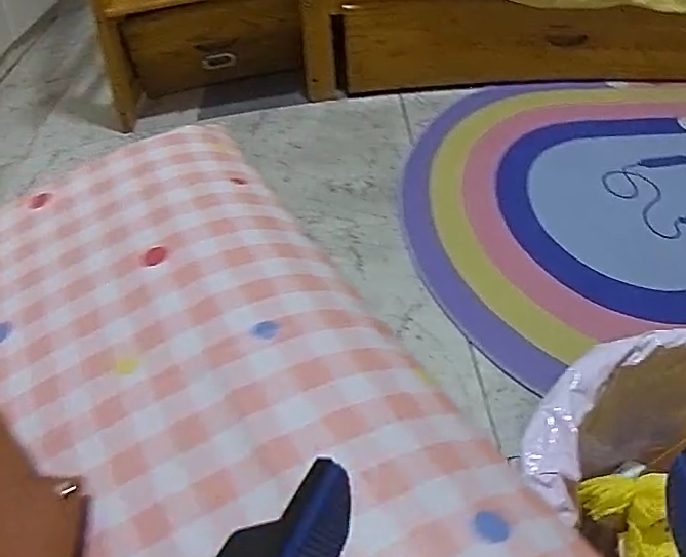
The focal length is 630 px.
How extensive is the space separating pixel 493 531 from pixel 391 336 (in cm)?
12.2

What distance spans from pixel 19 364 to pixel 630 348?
0.408 meters

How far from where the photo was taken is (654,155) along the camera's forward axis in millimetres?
1085

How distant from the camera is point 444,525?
0.689 ft

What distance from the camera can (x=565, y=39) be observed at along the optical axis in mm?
1237

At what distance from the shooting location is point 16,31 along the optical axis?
73.15 inches

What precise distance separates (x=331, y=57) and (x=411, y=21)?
182 millimetres

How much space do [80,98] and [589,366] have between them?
1534 mm

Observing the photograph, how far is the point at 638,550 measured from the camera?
1.295 feet

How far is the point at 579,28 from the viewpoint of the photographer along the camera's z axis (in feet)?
3.987

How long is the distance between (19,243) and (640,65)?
1340 millimetres

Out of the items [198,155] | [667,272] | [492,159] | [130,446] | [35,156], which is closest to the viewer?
[130,446]

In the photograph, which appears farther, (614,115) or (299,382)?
(614,115)

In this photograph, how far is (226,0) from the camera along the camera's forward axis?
4.142ft

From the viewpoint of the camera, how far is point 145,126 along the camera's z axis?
136.3 centimetres

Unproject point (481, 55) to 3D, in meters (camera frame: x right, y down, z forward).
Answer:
(0.274, -0.476, 1.264)

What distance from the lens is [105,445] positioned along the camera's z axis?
0.251m

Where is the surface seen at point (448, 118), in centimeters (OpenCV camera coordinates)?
(20.2, -32.1, 122.9)

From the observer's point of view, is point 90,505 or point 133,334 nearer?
point 90,505

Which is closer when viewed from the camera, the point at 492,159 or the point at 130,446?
the point at 130,446

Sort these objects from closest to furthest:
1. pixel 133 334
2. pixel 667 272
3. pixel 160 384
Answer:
pixel 160 384
pixel 133 334
pixel 667 272

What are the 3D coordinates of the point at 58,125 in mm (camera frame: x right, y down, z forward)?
(-734, -380, 1455)

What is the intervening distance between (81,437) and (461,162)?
956 millimetres
